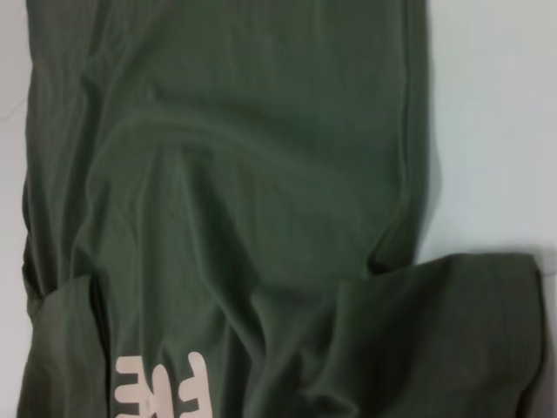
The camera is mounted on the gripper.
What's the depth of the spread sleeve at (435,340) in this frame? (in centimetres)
From the viewpoint of this photo, the spread sleeve at (435,340) is 20.7 cm away.
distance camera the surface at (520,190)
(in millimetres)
The camera is separated from the surface at (520,190) by 196 mm.
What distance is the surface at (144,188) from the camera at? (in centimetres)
Looking through the camera, the surface at (144,188) is about 38.9 cm away.
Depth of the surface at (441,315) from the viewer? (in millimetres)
In camera coordinates, the surface at (441,315) has a depth of 205 mm.
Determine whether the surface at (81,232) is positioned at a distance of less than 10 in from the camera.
No.
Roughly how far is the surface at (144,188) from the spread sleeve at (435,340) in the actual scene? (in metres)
The vector from the surface at (144,188) to the spread sleeve at (435,340) has a length of 0.253 m.
